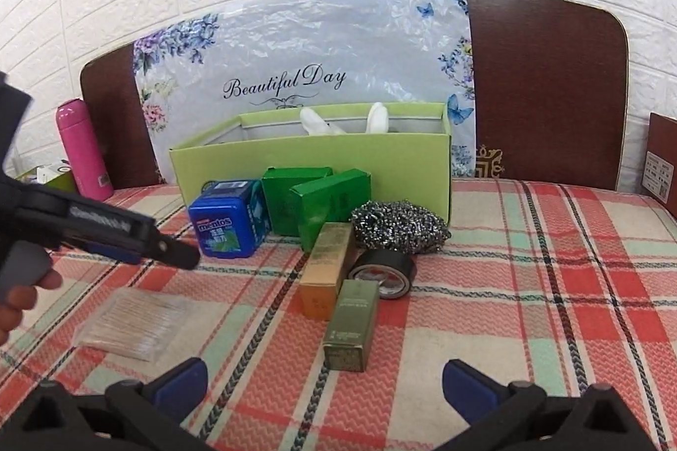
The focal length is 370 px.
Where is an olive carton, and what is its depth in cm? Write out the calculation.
Position in the image: (353, 325)
Endpoints: (329, 320), (374, 330)
Span in the image = sqrt((374 - 329)^2 + (330 - 320)^2) = 46 px
True span: about 2.6 cm
Distance from the camera = focal length * true span / span in the image = 370 * 2.6 / 46 = 20.9 cm
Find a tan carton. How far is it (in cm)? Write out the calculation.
Position in the image: (325, 273)
Endpoints: (307, 260), (345, 277)
Span in the image = sqrt((345 - 307)^2 + (277 - 260)^2) = 42 px
True span: about 2.9 cm
Distance from the camera = focal length * true span / span in the image = 370 * 2.9 / 42 = 25.5 cm
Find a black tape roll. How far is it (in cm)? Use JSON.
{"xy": [384, 273], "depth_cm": 24.9}
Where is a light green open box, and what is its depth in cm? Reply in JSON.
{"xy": [323, 159], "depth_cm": 30.8}
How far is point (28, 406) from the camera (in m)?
0.06
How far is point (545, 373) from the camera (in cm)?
18.1
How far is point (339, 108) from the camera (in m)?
0.42
